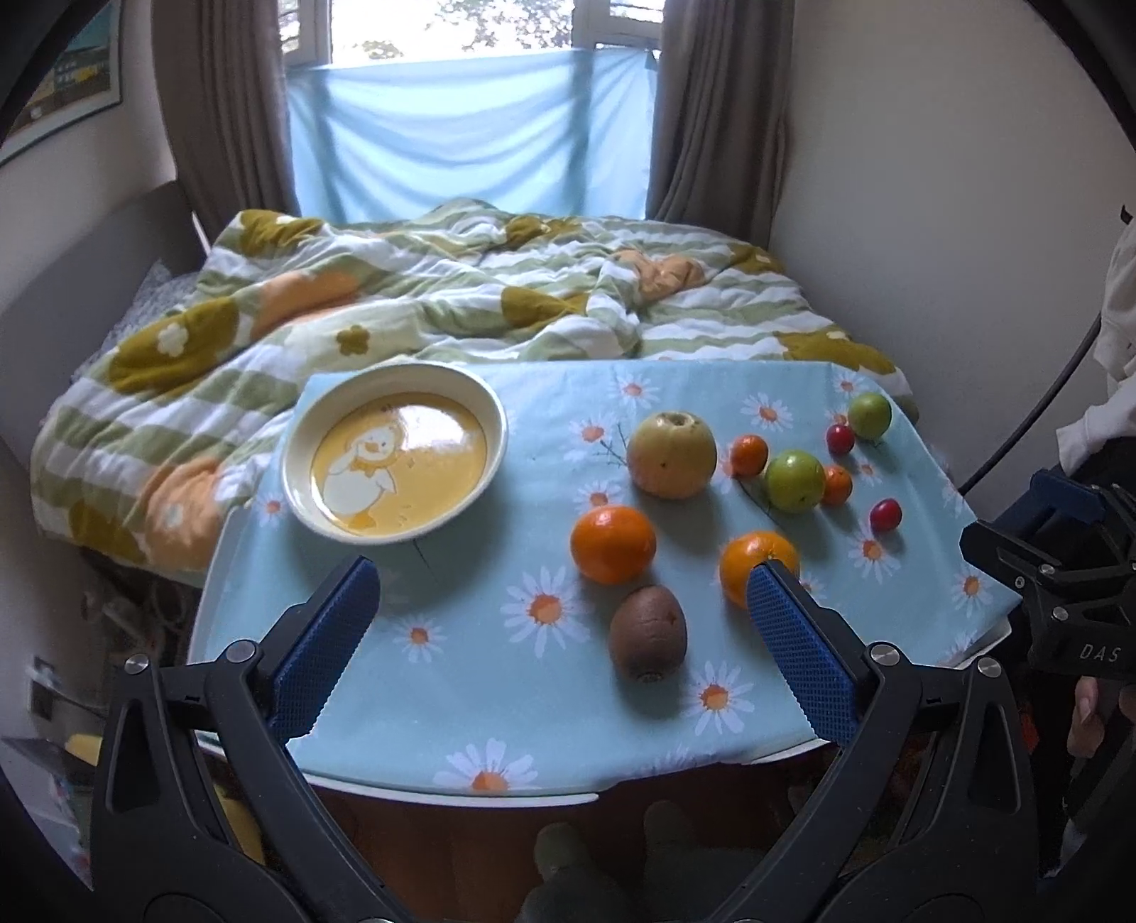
Operator: Any idea how wide the apple @ (672, 453) is, in inches? Just the number.
Robot: 2.8
Operator: I'd like the distance from the camera to the brown kiwi. I need it in inches. Just the number.
Robot: 9.5
Operator: What is the true 3D distance from the apple @ (672, 453) to the cream bowl @ (392, 379), in inches? Just the number.
Robot: 10.7
Operator: What is the true 3D distance from the brown kiwi @ (648, 623) to the light blue daisy cloth @ (483, 684), in inches? Just the number.
Robot: 4.4
Operator: Can you tell how far the apple @ (672, 453) is from the camera, in inches? Just the number.
Robot: 12.5
